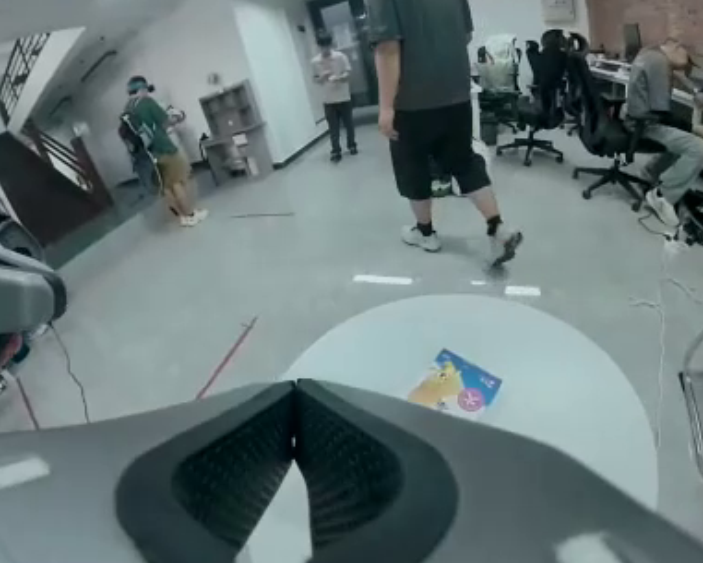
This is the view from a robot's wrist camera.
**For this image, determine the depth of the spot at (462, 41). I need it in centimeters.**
I'd estimate 92.5 cm.

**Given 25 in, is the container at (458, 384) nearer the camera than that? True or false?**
true

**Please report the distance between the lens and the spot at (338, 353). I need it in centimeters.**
The camera is 44.8 cm from the spot at (338, 353).

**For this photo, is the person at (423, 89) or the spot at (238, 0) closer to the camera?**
The person at (423, 89) sits closer.

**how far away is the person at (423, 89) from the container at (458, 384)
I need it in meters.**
1.153 m or so.

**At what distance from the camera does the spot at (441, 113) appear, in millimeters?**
Maybe 1100 mm.

